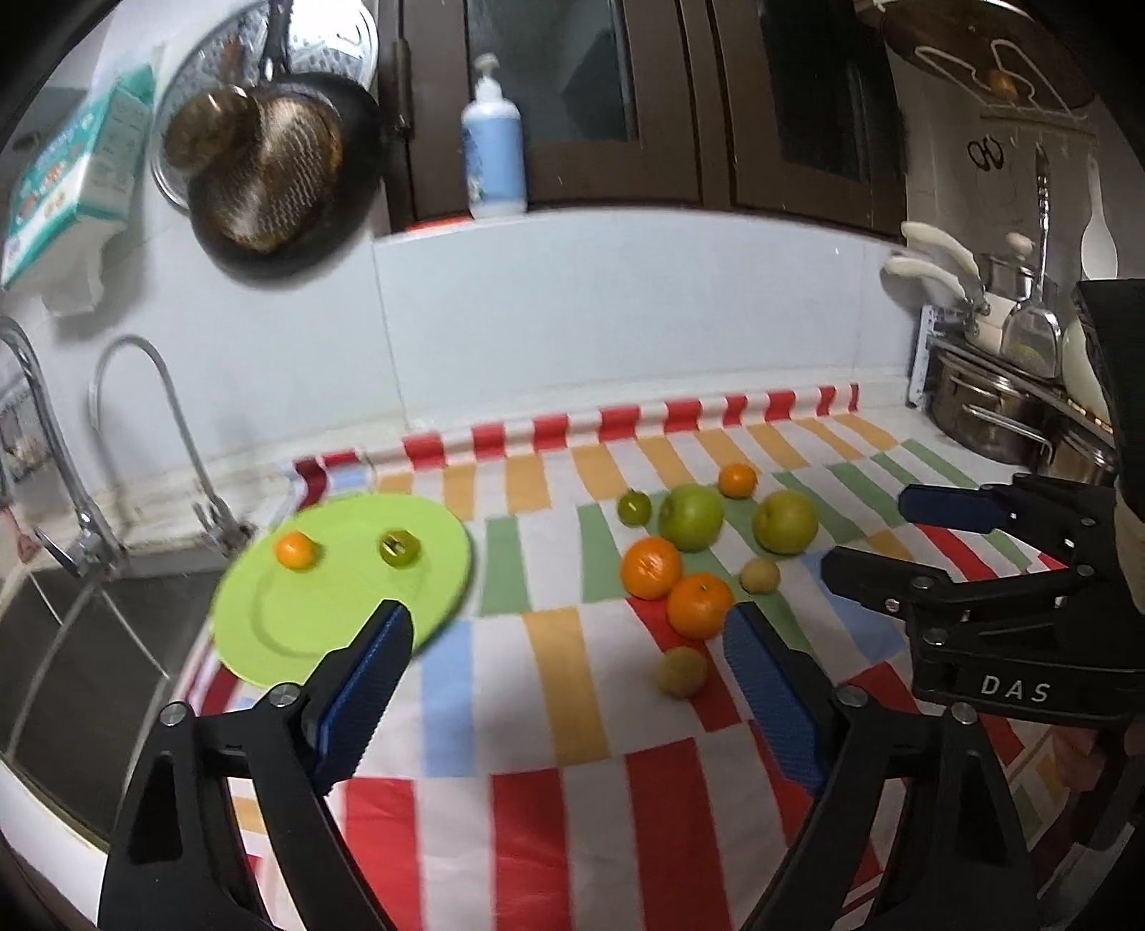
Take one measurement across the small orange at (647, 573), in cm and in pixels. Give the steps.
Physical size ≈ 4.1 cm
Edges: (632, 595), (669, 542)
Size in pixels = √((669 - 632)² + (595 - 542)²) = 65 px
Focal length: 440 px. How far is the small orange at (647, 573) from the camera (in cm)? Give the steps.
Depth = focal length · physical size / size in pixels = 440 · 4.1 / 65 = 27.8 cm
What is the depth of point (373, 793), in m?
0.170
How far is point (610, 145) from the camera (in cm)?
39.0
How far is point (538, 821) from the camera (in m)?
0.162
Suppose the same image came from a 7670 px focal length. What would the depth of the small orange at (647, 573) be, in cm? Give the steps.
Depth = focal length · physical size / size in pixels = 7670 · 4.1 / 65 = 483.8 cm
